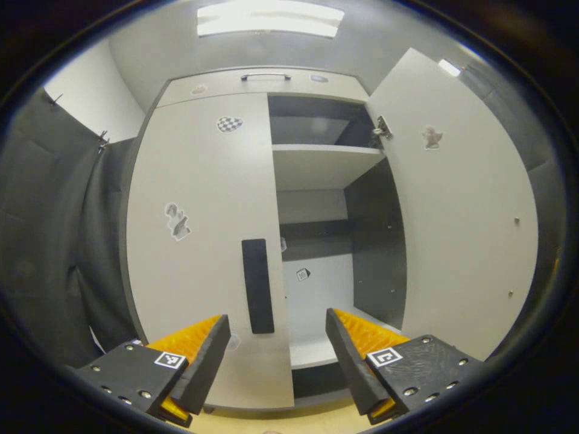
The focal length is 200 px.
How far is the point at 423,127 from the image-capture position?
0.232 metres

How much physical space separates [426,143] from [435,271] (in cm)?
24.0

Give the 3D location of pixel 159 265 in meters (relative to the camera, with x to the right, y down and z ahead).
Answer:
(-0.195, 0.084, 0.235)

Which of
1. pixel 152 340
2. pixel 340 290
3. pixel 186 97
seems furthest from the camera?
pixel 340 290

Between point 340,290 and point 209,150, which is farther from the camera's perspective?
point 340,290

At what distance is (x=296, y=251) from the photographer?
23.05 inches

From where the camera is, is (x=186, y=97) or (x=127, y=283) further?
(x=186, y=97)

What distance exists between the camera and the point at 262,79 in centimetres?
34.8

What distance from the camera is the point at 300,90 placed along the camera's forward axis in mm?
352

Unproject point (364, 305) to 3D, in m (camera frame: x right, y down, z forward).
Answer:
(0.237, 0.307, 0.504)

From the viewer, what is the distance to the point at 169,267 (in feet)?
0.779

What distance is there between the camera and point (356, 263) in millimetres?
565

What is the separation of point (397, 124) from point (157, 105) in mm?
524

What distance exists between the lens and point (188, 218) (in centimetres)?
25.6

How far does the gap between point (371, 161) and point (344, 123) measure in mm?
183

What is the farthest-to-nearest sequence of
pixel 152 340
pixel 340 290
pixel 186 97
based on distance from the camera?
pixel 340 290
pixel 186 97
pixel 152 340

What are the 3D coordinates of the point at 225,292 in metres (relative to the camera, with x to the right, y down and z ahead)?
(-0.089, 0.122, 0.243)

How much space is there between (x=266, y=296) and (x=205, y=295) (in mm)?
97

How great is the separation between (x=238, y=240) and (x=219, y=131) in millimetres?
220

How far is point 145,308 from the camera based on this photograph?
0.215m

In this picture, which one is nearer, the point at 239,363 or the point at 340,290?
the point at 239,363

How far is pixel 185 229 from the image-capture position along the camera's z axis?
252mm

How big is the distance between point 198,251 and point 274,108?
401mm
